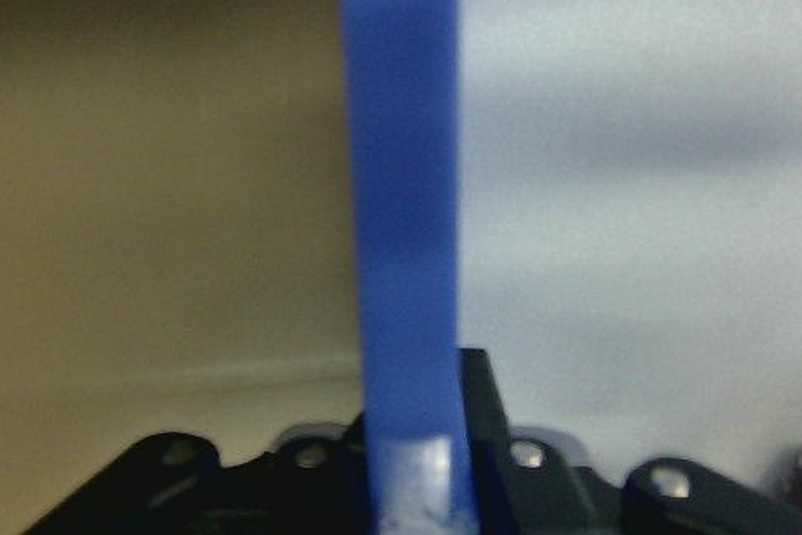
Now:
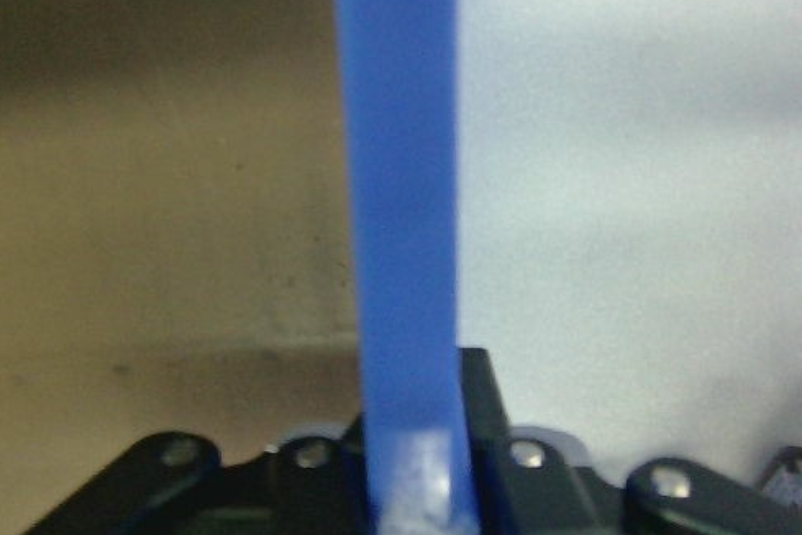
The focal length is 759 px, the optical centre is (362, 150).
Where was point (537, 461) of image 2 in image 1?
on the gripper
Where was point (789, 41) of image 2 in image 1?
out of view
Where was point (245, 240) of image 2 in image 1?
out of view
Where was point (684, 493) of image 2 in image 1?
on the gripper
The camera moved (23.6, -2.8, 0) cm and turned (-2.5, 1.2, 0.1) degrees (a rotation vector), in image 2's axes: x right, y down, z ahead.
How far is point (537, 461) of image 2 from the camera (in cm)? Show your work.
Same point in image 1: it moves with the camera, so can't triangulate
Depth by eye ≈ 10.5 cm
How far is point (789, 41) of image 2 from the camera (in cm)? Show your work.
Same point in image 1: out of view, so can't triangulate
Depth by eye ≈ 25.6 cm
